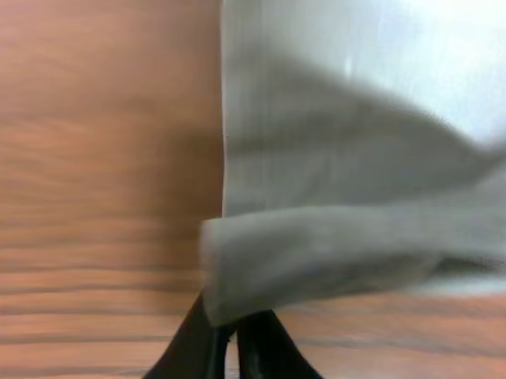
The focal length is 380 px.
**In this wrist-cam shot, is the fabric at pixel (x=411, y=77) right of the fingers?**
yes

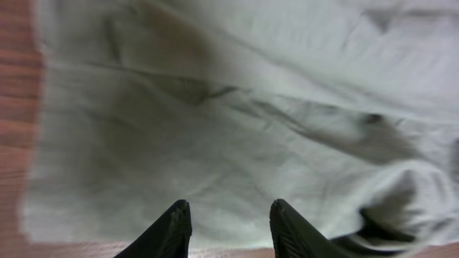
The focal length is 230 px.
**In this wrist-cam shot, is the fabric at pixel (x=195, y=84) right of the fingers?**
no

